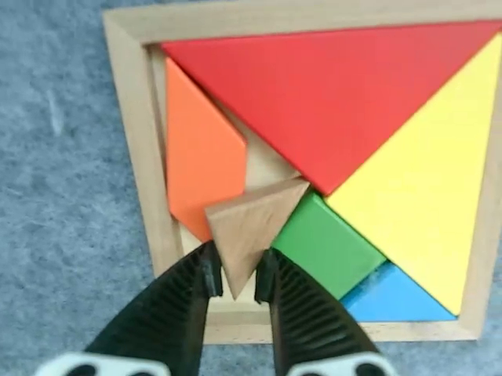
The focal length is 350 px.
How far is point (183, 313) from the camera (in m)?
0.089
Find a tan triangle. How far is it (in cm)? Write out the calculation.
Pixel: (251, 222)
Opposite edges: (215, 204), (272, 241)
Apparent span = sqrt((272 - 215)^2 + (241 - 204)^2) = 68 px
Real span: about 2.3 cm
Distance = focal length * real span / apparent span = 350 * 2.3 / 68 = 11.8 cm
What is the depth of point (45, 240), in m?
0.136
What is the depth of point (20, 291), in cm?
14.5
